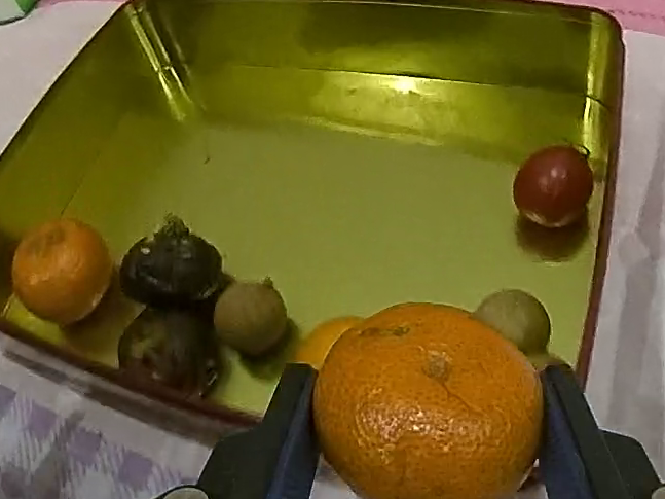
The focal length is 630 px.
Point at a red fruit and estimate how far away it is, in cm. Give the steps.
Pixel: (552, 182)
Endpoints: (540, 225), (566, 146)
Span in the image = sqrt((566 - 540)**2 + (225 - 146)**2) = 83 px
Physical span ~ 2.9 cm
Depth = focal length * physical span / span in the image = 630 * 2.9 / 83 = 22.0 cm
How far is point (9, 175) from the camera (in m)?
0.225
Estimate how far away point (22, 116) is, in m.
0.313
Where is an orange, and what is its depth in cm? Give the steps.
Pixel: (427, 400)
Endpoints: (313, 411), (542, 411)
Span in the image = 542 - 313 = 229 px
Physical span ~ 4.0 cm
Depth = focal length * physical span / span in the image = 630 * 4.0 / 229 = 11.0 cm
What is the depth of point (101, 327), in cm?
22.4
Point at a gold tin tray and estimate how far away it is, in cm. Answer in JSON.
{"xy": [346, 140], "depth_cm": 26.5}
